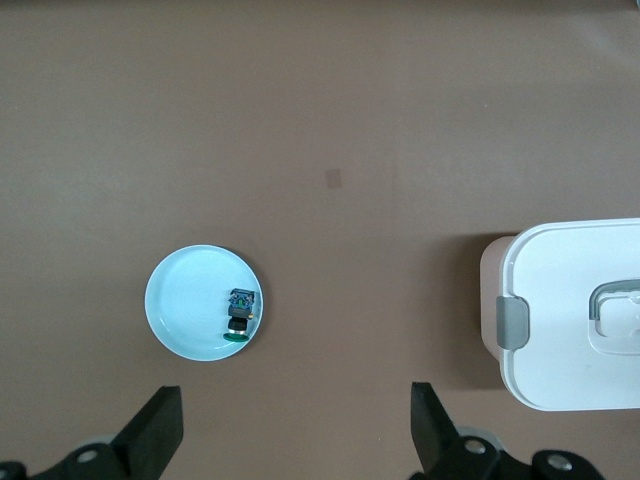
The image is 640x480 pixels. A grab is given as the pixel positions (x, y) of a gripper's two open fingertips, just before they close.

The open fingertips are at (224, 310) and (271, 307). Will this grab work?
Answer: Yes

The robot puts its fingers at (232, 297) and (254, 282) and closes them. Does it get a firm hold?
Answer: No

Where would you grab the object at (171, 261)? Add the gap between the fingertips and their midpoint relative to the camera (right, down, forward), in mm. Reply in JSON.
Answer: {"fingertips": [[222, 305], [264, 274]], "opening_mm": 83, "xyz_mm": [-125, 72, 611]}

